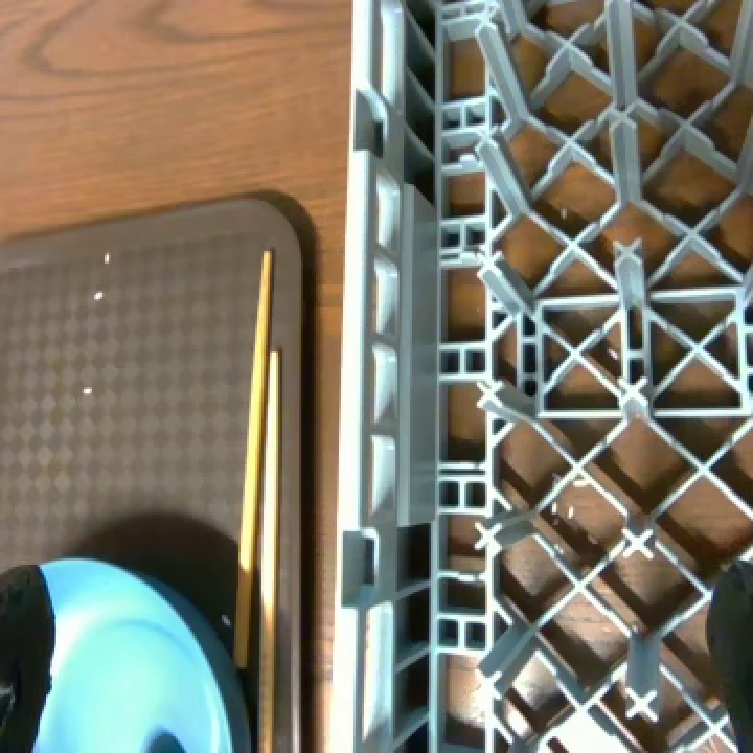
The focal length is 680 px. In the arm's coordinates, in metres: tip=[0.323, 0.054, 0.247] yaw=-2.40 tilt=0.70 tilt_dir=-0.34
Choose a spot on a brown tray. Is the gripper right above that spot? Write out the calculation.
Brown tray: at (97, 341)
Where the gripper would land: (580, 532)
Error right in the picture ≈ -0.307 m
Error up in the picture ≈ 0.116 m
Picture right, in the arm's axes = (cos(yaw), sin(yaw)) = (cos(-2.40), sin(-2.40)) = (-0.737, -0.675)
Picture up, in the arm's axes = (-sin(yaw), cos(yaw)) = (0.675, -0.737)
Move = error right × picture right + error up × picture up = -0.307 × (-0.737, -0.675) + 0.116 × (0.675, -0.737) = (0.305, 0.122) m
Goal = tip + move = (0.323, 0.054) + (0.305, 0.122) = (0.628, 0.176) m
Distance to move = √(0.305² + 0.122²) = 0.328 m
Lined up (within 0.02 m)? 0.328 ≥ 0.02, so no
